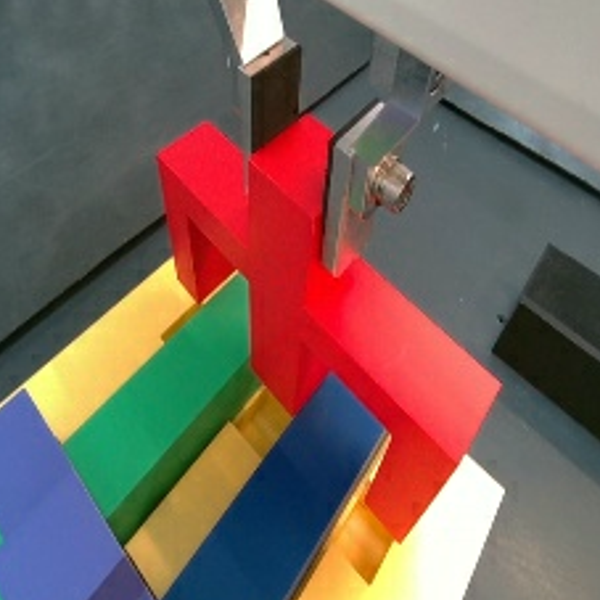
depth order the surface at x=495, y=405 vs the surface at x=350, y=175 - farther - The surface at x=495, y=405
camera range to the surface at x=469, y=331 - 0.35 m
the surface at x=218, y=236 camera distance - 0.18 m
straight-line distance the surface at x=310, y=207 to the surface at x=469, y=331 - 0.26 m
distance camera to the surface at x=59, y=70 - 0.32 m
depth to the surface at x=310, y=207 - 0.13 m
